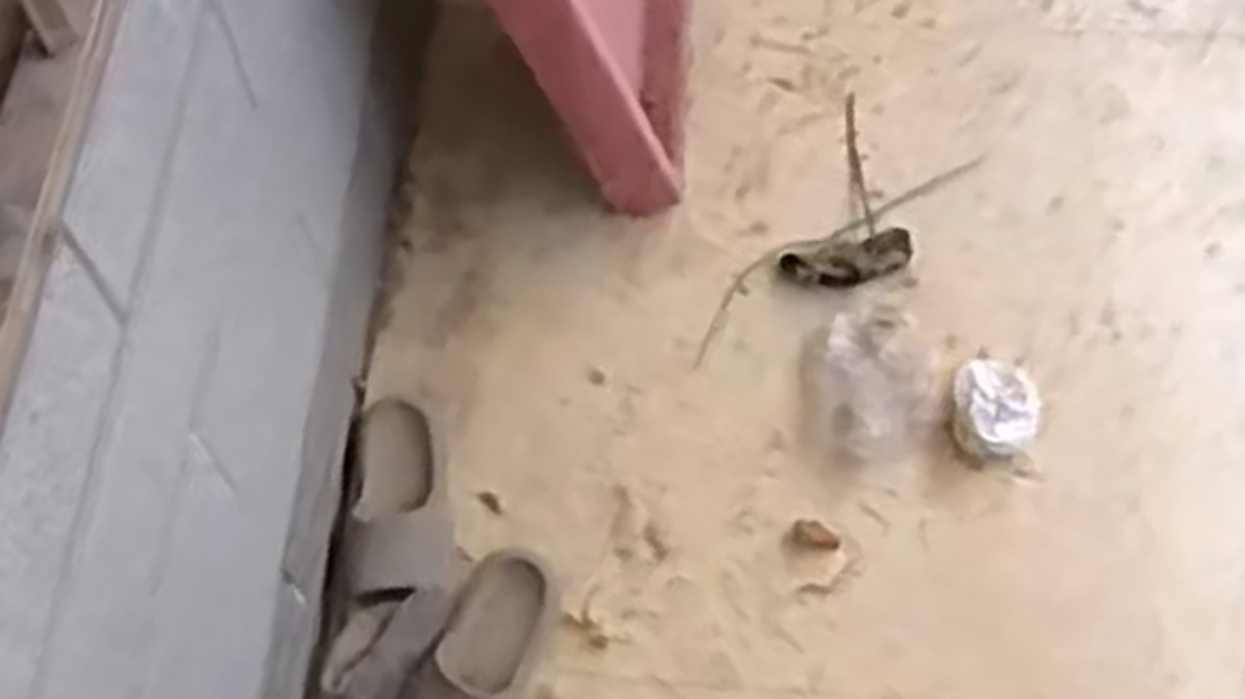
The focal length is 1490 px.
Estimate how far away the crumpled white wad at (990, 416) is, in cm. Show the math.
Opposite edges: (996, 358), (996, 464)
Real size ≈ 10.9 cm
Apparent size = 464 − 358 = 106 px
Depth = focal length × real size / apparent size = 1490 × 10.9 / 106 = 153.2 cm
